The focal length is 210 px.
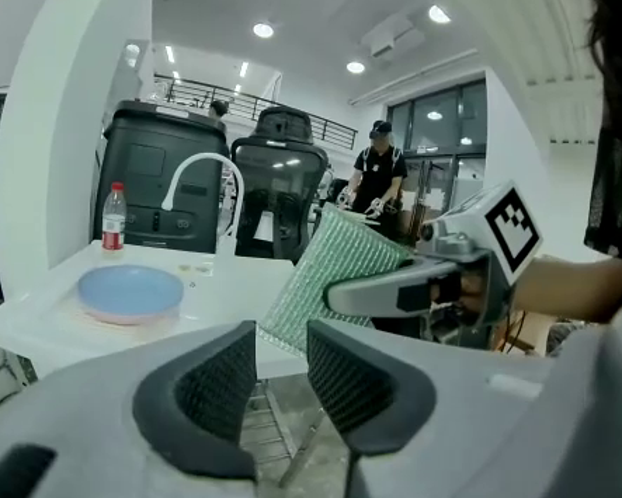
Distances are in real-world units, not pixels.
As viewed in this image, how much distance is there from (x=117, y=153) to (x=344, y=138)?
7.073m

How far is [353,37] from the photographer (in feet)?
12.366

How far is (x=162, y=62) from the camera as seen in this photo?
352.1 cm

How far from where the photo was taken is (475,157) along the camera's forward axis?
3995 millimetres

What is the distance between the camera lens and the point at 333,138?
6.339m

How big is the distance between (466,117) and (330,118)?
3.911 metres

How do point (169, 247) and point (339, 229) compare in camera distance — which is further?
point (169, 247)

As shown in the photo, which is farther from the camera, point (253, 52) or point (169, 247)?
point (253, 52)

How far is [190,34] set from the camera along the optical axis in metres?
3.174

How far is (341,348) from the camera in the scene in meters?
0.092

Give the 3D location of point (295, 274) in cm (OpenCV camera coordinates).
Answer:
(-1.2, 2.1, 17.3)

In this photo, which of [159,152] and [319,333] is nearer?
[319,333]

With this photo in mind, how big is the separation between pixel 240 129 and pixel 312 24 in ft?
11.059

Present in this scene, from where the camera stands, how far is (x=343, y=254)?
179 mm

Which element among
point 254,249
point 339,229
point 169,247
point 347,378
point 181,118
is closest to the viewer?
point 347,378

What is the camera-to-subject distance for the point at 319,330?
108 mm

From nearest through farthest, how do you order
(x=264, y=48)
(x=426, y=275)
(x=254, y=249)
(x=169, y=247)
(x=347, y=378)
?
(x=347, y=378)
(x=426, y=275)
(x=169, y=247)
(x=254, y=249)
(x=264, y=48)

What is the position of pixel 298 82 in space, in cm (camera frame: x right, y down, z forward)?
(-24.0, -488.4, 508.6)

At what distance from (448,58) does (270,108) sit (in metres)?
5.416

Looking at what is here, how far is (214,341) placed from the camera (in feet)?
0.297

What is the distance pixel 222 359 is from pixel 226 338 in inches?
0.42

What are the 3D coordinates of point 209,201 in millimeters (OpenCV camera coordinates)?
(-460, -213, 879)

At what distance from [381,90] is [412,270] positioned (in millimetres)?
7082
